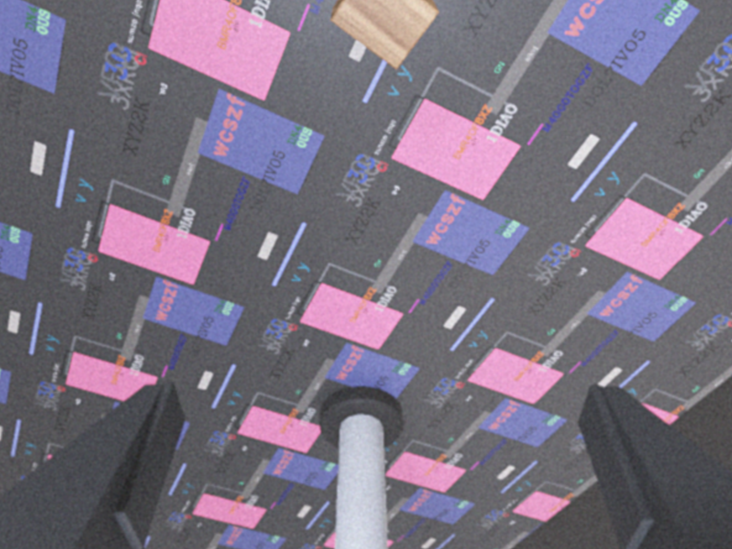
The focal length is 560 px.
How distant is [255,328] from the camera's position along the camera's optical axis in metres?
0.535

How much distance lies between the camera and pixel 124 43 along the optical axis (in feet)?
1.239

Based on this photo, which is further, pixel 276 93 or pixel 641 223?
pixel 641 223

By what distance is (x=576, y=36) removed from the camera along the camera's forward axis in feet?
1.238

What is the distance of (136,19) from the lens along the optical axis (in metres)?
0.368

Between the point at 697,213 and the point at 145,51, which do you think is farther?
the point at 697,213

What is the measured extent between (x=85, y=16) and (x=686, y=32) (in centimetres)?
39.9

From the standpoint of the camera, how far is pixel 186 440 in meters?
0.638

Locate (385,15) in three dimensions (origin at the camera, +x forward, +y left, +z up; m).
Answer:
(0.334, -0.011, 0.154)

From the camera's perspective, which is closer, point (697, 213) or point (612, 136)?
point (612, 136)

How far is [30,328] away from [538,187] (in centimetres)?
48.1

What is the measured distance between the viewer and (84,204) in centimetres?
45.2

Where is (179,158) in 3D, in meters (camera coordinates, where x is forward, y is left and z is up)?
(0.429, 0.143, 0.089)

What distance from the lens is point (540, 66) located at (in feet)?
1.276

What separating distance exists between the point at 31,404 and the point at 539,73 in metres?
0.593

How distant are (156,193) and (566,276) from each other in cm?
35.6

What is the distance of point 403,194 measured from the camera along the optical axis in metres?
0.449
